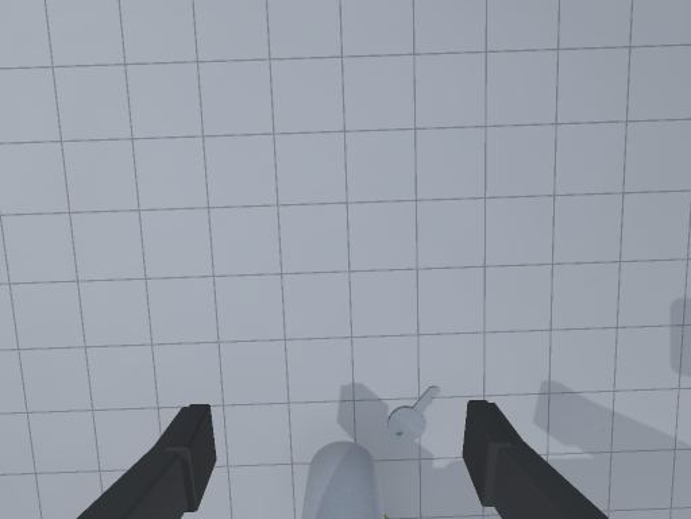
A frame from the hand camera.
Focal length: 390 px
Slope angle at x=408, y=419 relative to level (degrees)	0
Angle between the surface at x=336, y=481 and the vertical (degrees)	1
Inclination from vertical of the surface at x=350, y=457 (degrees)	1
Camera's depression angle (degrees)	83
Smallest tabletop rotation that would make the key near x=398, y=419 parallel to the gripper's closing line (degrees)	70
